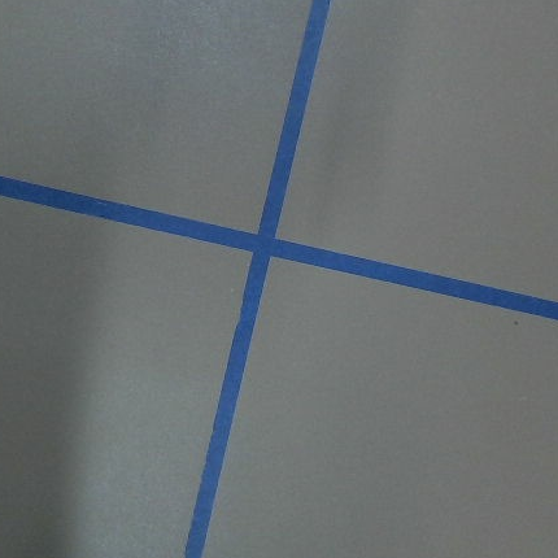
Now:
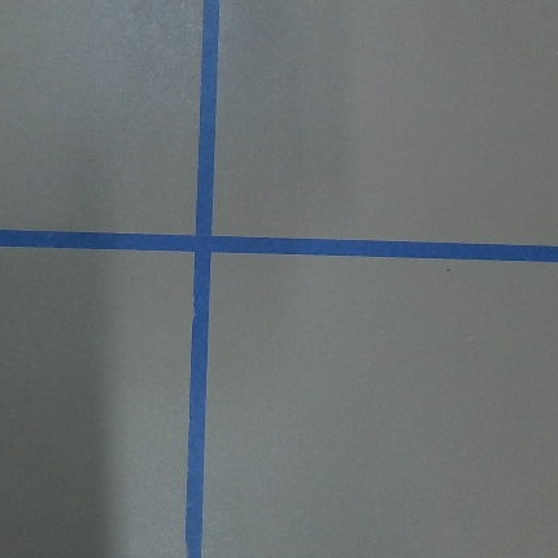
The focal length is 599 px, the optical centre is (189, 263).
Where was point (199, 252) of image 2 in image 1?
[257, 253]
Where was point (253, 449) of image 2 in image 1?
[273, 473]
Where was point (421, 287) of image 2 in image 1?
[483, 335]
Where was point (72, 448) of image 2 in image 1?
[80, 437]
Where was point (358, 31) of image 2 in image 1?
[478, 45]
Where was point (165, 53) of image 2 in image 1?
[264, 25]
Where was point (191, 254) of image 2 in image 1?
[248, 254]
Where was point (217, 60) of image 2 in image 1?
[319, 44]
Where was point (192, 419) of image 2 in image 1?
[215, 430]
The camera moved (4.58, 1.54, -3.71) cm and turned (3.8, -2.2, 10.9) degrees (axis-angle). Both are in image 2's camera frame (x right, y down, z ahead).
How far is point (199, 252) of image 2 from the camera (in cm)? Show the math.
In image 1: (257, 253)
Lens distortion: small
With the camera's turn undone = (257, 253) rotated by (-3.8, 2.2, -10.9) degrees = (281, 278)
Shift in x = 281 - 199 = 82 px
Pixels from centre = 281 - 189 = 92 px
Depth = (focal length * move right - pixels from centre * move ahead) / shift = (599 * 4.58 - 92 * (-3.71)) / 82 = (2743.42 - (-341.32)) / 82 = 3084.74 / 82 = 37.6 cm
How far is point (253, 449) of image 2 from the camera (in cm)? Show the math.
In image 1: (273, 473)
Lens distortion: small
With the camera's turn undone = (273, 473) rotated by (-3.8, 2.2, -10.9) degrees = (342, 497)
Shift in x = 342 - 253 = 89 px
Pixels from centre = 342 - 189 = 153 px
Depth = (focal length * move right - pixels from centre * move ahead) / shift = (599 * 4.58 - 153 * (-3.71)) / 89 = (2743.42 - (-567.63)) / 89 = 3311.05 / 89 = 37.2 cm
